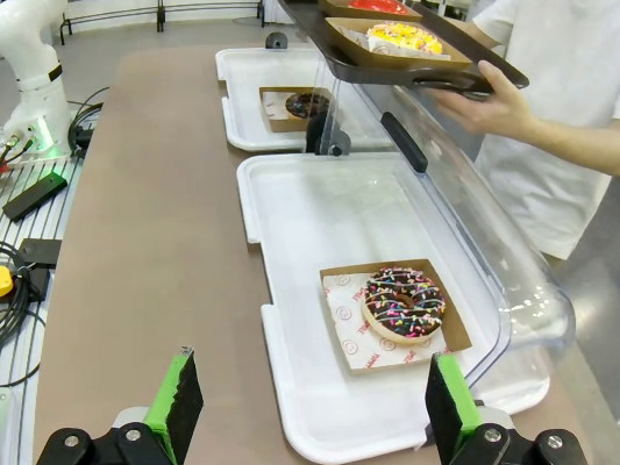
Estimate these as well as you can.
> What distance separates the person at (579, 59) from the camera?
Around 570 millimetres.
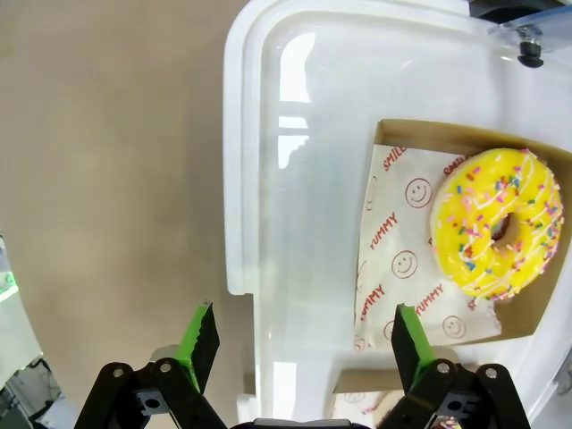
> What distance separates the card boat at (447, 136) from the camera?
Around 152 millimetres.
